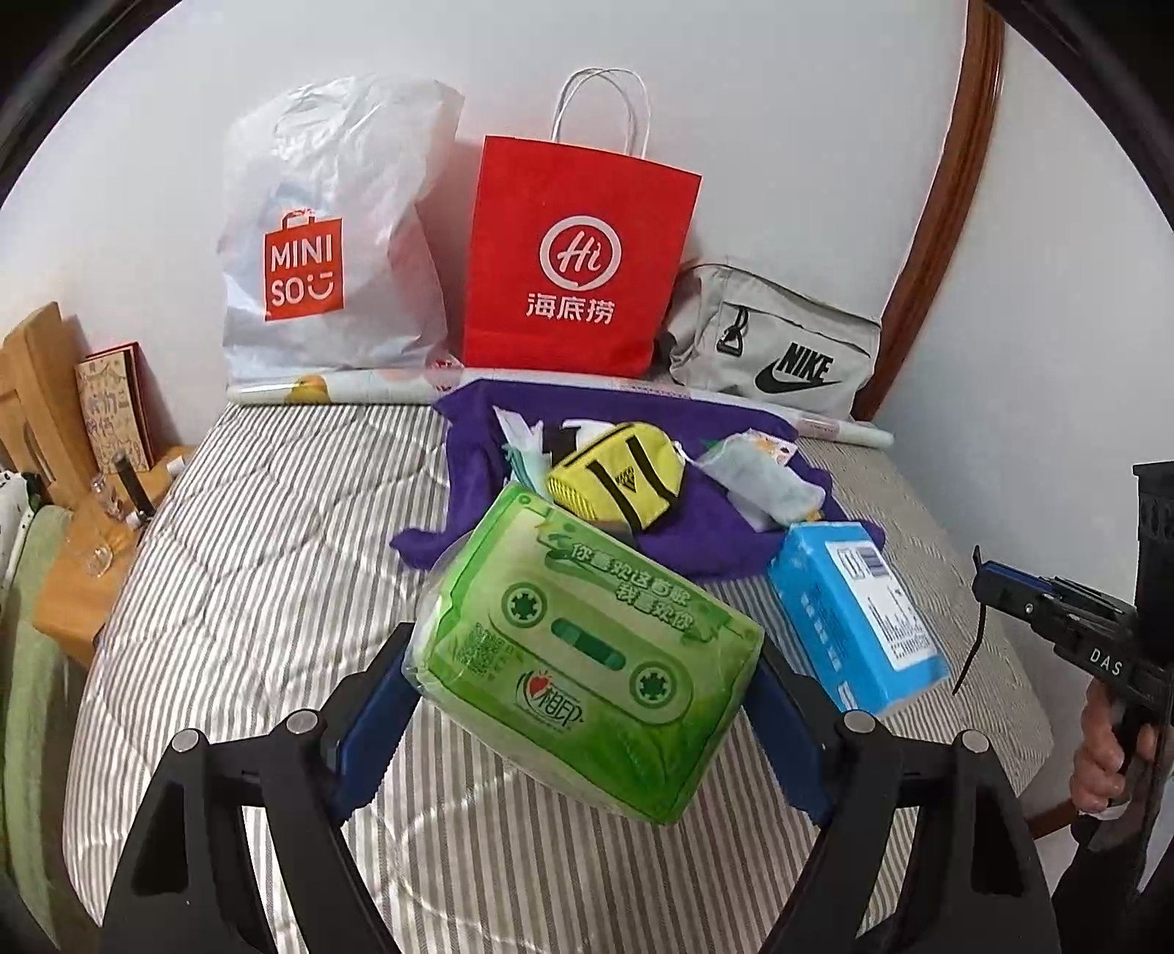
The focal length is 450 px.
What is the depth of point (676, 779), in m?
0.082
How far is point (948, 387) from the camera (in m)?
0.562
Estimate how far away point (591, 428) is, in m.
0.380
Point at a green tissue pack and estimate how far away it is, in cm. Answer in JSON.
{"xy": [585, 660], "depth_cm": 9.0}
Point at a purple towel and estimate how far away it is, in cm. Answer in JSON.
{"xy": [703, 538], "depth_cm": 31.6}
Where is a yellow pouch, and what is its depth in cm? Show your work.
Pixel: (625, 478)
Opposite edges: (594, 442), (648, 525)
Apparent size = √((648 − 594)² + (525 − 442)²) = 99 px
Real size ≈ 7.1 cm
Depth = focal length × real size / apparent size = 450 × 7.1 / 99 = 32.3 cm
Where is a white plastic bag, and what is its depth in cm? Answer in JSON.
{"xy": [328, 266], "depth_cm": 31.7}
